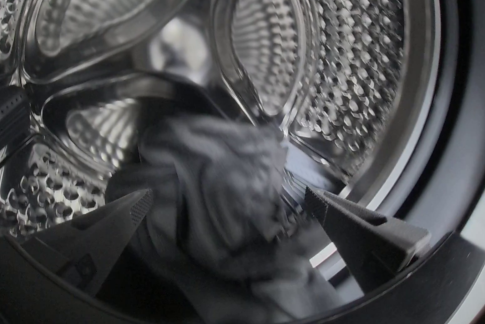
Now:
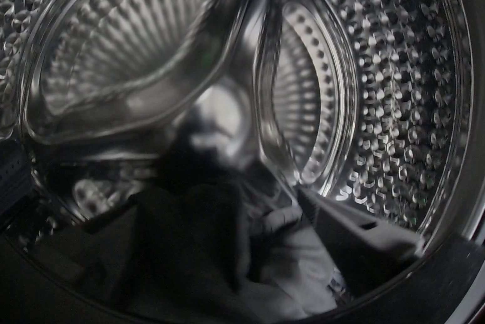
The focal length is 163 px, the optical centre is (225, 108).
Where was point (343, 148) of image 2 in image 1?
[307, 87]
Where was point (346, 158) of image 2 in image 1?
[311, 95]
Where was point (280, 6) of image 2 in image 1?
out of view
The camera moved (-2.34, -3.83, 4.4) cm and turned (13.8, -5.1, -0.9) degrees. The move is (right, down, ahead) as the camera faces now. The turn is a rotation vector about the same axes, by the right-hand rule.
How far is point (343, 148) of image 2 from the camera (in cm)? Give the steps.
Same point in image 1: (307, 87)
Lens distortion: too large to triangulate
Estimated depth ≈ 23.9 cm
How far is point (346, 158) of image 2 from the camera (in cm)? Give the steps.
Same point in image 1: (311, 95)
Lens distortion: too large to triangulate
Estimated depth ≈ 23.1 cm
